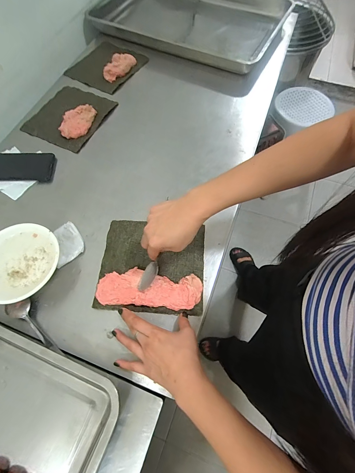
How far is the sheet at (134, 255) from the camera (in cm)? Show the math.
Edge pixels: (100, 267), (204, 267)
Real size ~ 19.6 cm
Size in the image = 204 - 100 = 104 px
Focal length ~ 240 px
Depth = focal length * real size / size in the image = 240 * 19.6 / 104 = 45.2 cm
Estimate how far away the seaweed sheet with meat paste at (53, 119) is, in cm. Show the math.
Edge pixels: (20, 129), (117, 104)
Real size ~ 26.3 cm
Size in the image = sqrt((117 - 20)**2 + (129 - 104)**2) = 100 px
Depth = focal length * real size / size in the image = 240 * 26.3 / 100 = 63.1 cm
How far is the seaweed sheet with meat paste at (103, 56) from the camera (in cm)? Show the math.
Edge pixels: (64, 74), (148, 59)
Real size ~ 25.6 cm
Size in the image = sqrt((148 - 64)**2 + (74 - 59)**2) = 85 px
Depth = focal length * real size / size in the image = 240 * 25.6 / 85 = 72.3 cm
